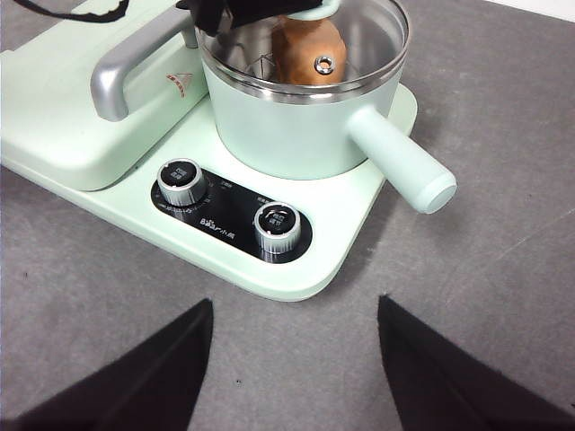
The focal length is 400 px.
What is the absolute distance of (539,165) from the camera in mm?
414

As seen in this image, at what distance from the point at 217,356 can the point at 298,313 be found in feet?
0.225

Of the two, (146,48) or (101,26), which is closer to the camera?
(146,48)

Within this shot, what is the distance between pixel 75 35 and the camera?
38.5 cm

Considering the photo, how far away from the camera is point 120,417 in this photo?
2.77 inches

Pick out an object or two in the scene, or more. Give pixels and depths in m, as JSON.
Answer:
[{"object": "orange-brown lumpy potato", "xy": [307, 48], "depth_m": 0.297}]

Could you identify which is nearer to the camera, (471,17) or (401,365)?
(401,365)

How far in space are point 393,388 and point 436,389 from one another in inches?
1.08

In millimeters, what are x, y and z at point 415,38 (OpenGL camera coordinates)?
(161, 236, -545)

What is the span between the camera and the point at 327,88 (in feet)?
0.859

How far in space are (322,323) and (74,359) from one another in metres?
0.186

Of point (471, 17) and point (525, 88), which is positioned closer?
point (525, 88)

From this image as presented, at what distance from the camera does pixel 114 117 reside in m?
0.313

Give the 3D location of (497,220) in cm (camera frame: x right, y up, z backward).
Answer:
(18.6, -0.6, -37.5)

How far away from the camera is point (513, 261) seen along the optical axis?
350mm

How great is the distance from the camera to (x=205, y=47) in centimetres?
28.6

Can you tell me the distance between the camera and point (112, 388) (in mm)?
75

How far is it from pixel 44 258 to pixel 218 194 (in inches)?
6.49
